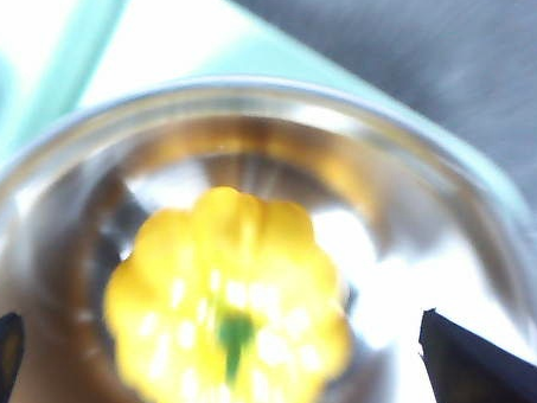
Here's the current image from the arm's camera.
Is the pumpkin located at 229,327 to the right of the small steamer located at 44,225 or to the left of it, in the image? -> right
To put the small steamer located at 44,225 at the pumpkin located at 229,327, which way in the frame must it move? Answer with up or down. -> down
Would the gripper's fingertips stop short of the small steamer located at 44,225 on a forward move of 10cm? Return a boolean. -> false
